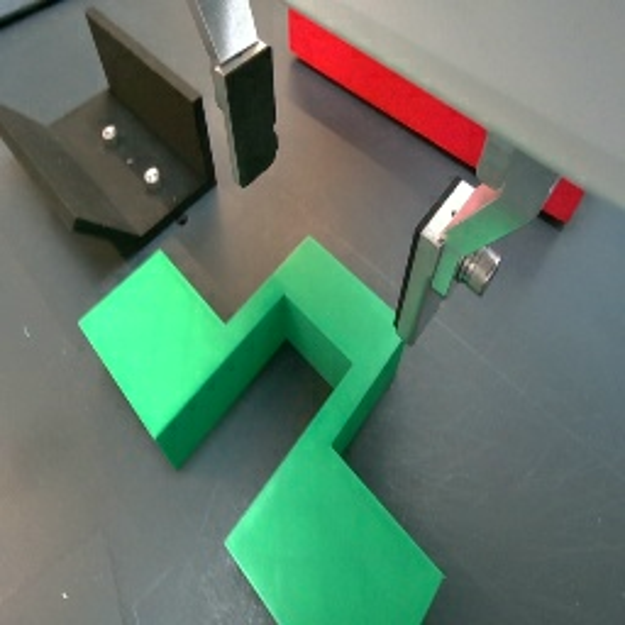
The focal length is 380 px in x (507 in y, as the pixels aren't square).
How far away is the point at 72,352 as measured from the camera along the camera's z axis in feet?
0.645

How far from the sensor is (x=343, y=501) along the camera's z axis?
0.135 meters

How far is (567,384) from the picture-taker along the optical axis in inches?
7.39

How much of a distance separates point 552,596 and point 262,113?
18.8 cm

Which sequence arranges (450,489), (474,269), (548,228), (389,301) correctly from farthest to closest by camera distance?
(548,228), (389,301), (450,489), (474,269)

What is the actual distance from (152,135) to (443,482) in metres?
0.243

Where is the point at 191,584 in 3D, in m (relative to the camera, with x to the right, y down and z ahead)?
(-0.045, 0.081, 0.150)

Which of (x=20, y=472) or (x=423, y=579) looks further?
(x=20, y=472)

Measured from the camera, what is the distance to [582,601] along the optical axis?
14.7 cm

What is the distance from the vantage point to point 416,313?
13.1 centimetres

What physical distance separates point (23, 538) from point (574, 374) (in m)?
0.260

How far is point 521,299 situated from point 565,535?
93 mm

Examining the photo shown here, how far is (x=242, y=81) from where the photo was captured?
0.491ft

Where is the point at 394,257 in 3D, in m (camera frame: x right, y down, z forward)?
(0.052, -0.024, 0.223)

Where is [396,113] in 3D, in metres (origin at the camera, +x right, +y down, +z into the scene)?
(0.066, -0.107, 0.273)

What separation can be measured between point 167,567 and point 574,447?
184 mm

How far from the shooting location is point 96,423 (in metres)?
0.180

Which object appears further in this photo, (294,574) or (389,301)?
(389,301)

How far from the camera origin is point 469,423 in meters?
0.179

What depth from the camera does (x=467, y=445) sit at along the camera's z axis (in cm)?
17.4

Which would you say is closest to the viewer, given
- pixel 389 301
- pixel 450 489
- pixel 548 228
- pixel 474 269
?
pixel 474 269

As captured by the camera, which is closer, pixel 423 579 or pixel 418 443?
pixel 423 579

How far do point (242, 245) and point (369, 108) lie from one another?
135 mm
